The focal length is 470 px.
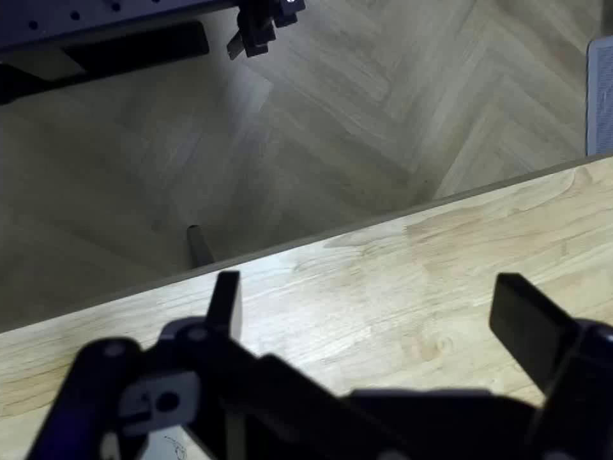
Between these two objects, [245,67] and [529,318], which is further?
[245,67]

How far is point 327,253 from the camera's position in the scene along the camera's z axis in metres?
0.521

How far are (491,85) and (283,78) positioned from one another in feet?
2.078

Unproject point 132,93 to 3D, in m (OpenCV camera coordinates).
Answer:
(-0.406, -0.318, 1.073)

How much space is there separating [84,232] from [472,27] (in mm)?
1182

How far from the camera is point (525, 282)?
0.150 m

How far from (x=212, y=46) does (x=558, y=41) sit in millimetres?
1037

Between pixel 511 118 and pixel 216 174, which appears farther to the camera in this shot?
pixel 511 118

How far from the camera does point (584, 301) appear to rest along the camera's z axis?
2.139ft

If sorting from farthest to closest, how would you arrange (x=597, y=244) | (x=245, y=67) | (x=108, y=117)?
(x=245, y=67) > (x=108, y=117) > (x=597, y=244)

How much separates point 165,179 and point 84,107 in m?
0.240

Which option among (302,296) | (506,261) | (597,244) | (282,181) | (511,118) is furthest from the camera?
(511,118)

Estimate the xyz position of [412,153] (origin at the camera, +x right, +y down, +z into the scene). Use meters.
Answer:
(0.301, -0.219, 1.354)

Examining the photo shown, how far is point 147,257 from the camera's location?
45.09 inches

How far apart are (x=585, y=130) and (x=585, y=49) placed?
0.243 metres

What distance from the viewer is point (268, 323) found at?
51.7 centimetres

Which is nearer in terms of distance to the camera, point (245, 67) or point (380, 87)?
point (245, 67)

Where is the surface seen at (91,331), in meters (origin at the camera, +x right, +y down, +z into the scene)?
(-0.217, 0.102, 0.460)

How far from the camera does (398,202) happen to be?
1.359 metres

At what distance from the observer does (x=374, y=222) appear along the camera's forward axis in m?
0.540

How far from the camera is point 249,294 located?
503mm

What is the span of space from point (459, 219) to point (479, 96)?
0.967 metres

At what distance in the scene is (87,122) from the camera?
41.48 inches
